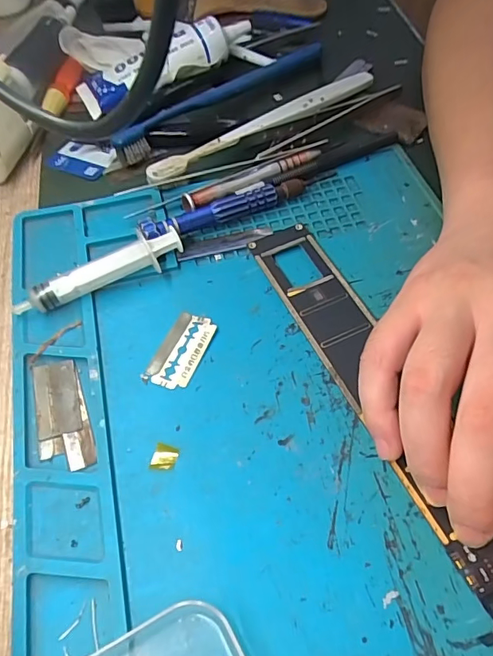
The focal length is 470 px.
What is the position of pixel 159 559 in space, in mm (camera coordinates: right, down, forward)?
(-34, 91, 175)

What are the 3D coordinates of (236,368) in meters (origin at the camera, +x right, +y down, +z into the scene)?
(-0.004, 0.020, 0.224)

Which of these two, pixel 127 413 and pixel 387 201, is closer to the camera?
pixel 127 413

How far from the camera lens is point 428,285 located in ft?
0.62

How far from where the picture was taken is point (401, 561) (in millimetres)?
168

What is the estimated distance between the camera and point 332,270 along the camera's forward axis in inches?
10.00

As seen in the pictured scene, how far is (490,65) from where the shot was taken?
269 millimetres

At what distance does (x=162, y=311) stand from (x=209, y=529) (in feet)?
0.38

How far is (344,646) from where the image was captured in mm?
153

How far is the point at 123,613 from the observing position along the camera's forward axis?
159mm

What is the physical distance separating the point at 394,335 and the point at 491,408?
0.159 feet

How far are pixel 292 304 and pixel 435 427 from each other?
0.341ft

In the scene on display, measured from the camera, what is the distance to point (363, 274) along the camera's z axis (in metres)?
0.25

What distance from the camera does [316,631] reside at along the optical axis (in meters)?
0.16

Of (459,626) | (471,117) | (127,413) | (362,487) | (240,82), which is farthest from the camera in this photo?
(240,82)

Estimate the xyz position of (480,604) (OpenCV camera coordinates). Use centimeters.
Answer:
(8.5, 10.1, 15.6)

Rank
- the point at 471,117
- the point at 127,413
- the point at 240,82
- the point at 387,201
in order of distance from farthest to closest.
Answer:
the point at 240,82
the point at 387,201
the point at 471,117
the point at 127,413

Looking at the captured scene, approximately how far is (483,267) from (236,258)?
0.13m

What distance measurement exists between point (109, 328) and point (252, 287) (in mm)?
78

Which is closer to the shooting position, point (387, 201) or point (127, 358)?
point (127, 358)

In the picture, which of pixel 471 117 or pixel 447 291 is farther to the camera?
pixel 471 117

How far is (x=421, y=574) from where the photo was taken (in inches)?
6.49

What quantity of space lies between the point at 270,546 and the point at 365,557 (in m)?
0.04
